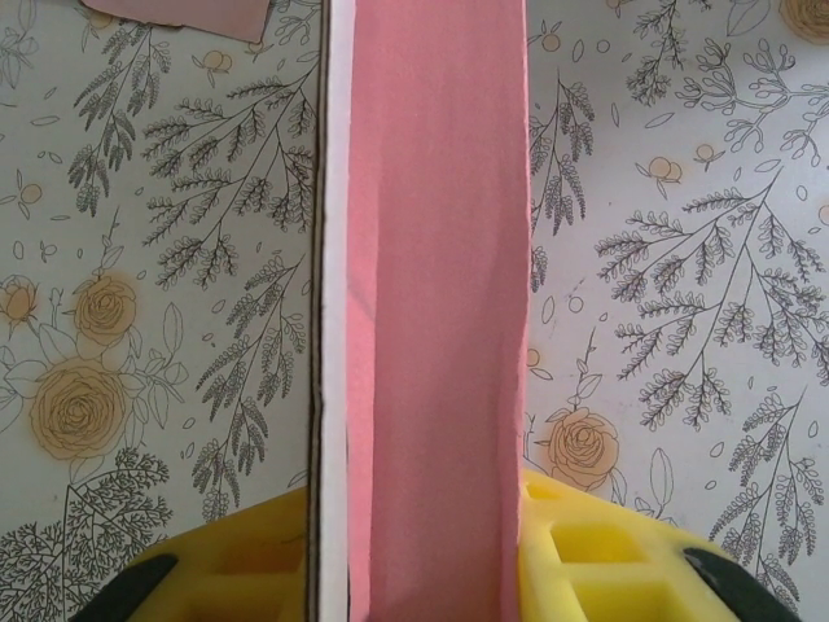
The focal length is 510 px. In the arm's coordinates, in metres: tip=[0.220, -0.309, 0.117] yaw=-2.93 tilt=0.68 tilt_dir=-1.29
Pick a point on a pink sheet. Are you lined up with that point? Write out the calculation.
Pink sheet: pixel (438, 132)
Where the gripper would land if lowered straight down: (428, 496)
Gap right in the picture ≈ 0.004 m
Gap up in the picture ≈ 0.057 m
Picture right, in the arm's axes = (cos(yaw), sin(yaw)) = (cos(-2.93), sin(-2.93)) = (-0.978, -0.210)
Picture up, in the arm's axes = (-sin(yaw), cos(yaw)) = (0.210, -0.978)
Move = gap right × picture right + gap up × picture up = 0.004 × (-0.978, -0.210) + 0.057 × (0.210, -0.978) = (0.008, -0.057) m
Goal = tip + move = (0.220, -0.309) + (0.008, -0.057) = (0.228, -0.366) m
Distance to move = √(0.008² + (-0.057)²) = 0.058 m
Lined up (within 0.02 m)? 0.058 ≥ 0.02, so no
